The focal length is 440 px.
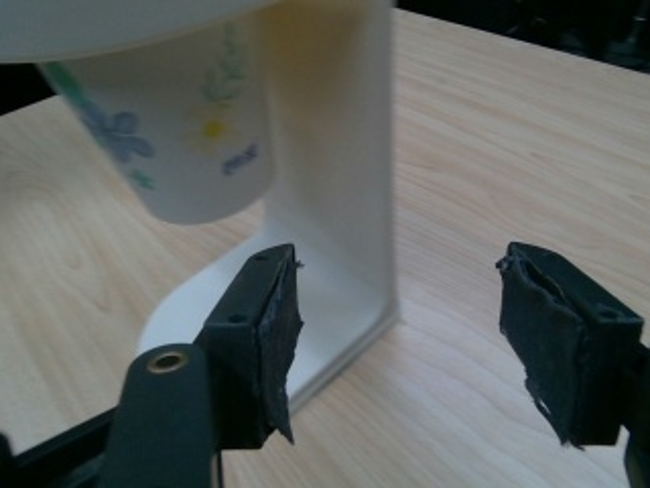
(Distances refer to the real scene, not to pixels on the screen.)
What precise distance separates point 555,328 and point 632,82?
0.429m

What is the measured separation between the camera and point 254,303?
7.8cm

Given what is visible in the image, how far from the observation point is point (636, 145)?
1.045 feet

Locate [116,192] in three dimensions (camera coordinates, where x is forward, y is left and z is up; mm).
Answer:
(352, 159, 40)

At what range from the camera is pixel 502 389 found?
0.203m

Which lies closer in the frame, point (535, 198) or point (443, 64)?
point (535, 198)

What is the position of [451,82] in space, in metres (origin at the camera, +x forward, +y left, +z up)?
(0.417, -0.123, 0.156)

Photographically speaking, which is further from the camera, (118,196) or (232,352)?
(118,196)

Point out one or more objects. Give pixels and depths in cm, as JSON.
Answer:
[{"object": "stand", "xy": [340, 153], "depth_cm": 18.1}, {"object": "lowest cup", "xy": [185, 133], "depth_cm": 14.4}]

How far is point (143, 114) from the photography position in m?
0.137

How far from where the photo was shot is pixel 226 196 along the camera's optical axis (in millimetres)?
165

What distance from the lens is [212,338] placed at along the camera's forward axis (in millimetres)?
72

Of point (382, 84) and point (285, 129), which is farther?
point (285, 129)

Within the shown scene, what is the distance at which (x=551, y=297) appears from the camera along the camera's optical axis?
77mm

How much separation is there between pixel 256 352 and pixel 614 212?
0.287m

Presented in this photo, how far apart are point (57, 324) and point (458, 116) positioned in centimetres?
32.8

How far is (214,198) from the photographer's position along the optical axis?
0.164 metres

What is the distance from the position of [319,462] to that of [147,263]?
0.172 m
